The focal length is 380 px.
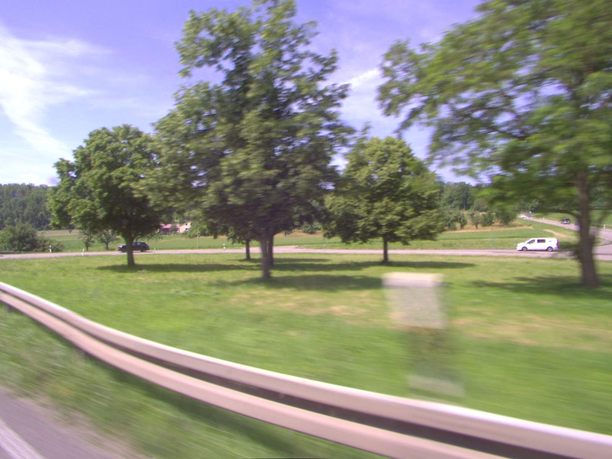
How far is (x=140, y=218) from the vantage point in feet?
91.0

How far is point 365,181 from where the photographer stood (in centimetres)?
3279

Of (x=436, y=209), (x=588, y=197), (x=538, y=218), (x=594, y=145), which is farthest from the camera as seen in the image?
(x=436, y=209)

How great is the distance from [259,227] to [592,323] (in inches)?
489

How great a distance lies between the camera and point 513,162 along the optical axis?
15118 millimetres

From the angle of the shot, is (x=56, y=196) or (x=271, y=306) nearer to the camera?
(x=271, y=306)

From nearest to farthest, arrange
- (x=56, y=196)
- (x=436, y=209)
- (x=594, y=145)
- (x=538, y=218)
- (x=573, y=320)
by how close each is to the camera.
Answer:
(x=573, y=320)
(x=594, y=145)
(x=538, y=218)
(x=56, y=196)
(x=436, y=209)

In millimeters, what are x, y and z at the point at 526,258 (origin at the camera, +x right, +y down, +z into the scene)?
(27663, 3576, 48920)

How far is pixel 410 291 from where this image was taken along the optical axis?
48.7 feet

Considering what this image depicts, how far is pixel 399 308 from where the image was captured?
35.7 feet

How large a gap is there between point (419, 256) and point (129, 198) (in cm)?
3991

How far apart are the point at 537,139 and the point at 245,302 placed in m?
10.1

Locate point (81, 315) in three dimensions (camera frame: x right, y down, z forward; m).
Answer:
(-4.08, 1.50, 6.58)

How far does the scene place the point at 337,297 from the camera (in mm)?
13036

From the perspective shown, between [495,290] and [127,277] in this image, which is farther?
[127,277]

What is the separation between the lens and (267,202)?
14.3m

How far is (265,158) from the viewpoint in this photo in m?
15.4

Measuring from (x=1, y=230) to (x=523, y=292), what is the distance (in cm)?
8002

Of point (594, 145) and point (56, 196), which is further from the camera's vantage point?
point (56, 196)

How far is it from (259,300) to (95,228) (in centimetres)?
2365

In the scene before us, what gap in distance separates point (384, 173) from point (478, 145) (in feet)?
63.8

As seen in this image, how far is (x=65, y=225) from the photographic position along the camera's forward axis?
2652cm

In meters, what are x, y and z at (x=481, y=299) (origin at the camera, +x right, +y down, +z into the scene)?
(5.79, 2.24, 12.74)
